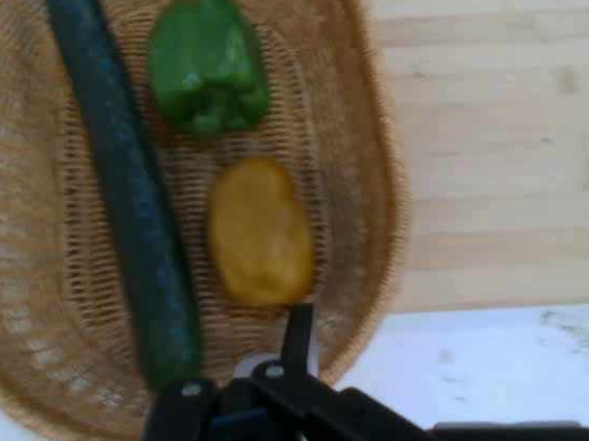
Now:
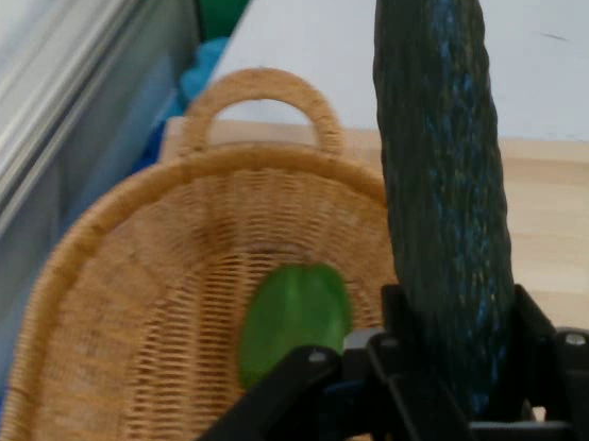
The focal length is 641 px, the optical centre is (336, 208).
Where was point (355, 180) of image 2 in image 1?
out of view
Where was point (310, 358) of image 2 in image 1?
on the gripper
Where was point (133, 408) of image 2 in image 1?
[65, 156]
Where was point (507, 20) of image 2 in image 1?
out of view
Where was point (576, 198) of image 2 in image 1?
out of view
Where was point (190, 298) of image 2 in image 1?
hidden
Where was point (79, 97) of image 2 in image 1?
out of view
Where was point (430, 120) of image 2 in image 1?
out of view
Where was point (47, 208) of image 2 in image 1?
out of view
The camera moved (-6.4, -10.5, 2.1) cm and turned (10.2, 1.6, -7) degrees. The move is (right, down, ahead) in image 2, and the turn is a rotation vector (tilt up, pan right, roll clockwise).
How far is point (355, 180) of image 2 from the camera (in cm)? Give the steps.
In image 1: out of view, so can't triangulate
Depth ≈ 43.6 cm
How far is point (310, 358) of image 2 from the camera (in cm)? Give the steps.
In image 1: it moves with the camera, so can't triangulate
Depth ≈ 13.3 cm
